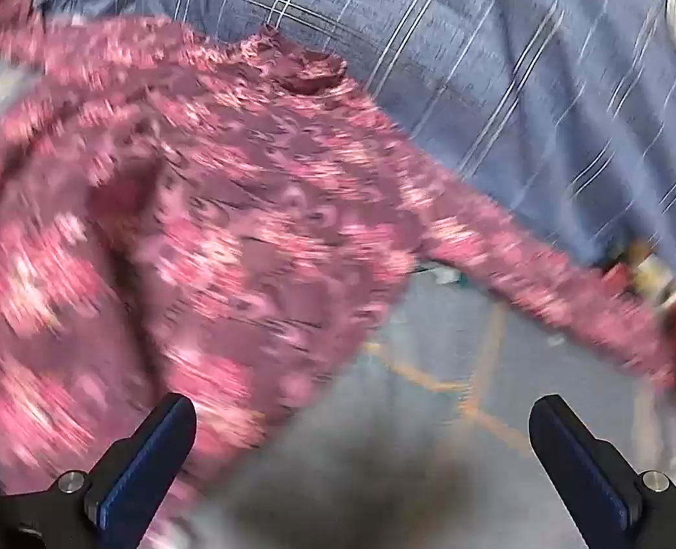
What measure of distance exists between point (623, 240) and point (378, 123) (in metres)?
0.36

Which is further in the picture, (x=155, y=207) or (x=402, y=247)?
(x=402, y=247)

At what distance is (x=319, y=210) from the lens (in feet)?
0.91

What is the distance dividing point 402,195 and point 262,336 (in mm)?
186

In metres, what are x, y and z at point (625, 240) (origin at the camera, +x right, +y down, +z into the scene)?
(0.389, -0.048, 0.438)

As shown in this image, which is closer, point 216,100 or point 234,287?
point 234,287

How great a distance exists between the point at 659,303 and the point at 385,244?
0.43 metres

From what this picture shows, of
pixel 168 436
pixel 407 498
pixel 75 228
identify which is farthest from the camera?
pixel 407 498

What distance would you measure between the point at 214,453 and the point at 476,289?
9.07 inches

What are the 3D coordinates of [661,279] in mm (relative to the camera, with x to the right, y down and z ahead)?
(445, 4, 418)

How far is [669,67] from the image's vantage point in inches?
12.42

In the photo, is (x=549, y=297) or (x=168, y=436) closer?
(x=168, y=436)

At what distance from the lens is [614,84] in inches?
13.88

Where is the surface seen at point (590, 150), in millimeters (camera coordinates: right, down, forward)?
(304, -152, 398)

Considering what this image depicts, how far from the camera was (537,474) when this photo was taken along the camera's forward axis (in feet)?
0.77

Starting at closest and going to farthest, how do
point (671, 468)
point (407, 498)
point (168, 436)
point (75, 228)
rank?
point (168, 436) < point (75, 228) < point (407, 498) < point (671, 468)

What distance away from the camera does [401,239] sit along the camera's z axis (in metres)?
0.30

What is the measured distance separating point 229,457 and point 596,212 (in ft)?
1.62

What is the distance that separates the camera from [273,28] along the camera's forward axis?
0.42 metres

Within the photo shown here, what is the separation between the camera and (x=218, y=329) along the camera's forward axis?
211 millimetres

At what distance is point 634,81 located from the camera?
0.34m

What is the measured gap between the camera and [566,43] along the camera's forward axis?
34.8cm

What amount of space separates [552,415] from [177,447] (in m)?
0.10
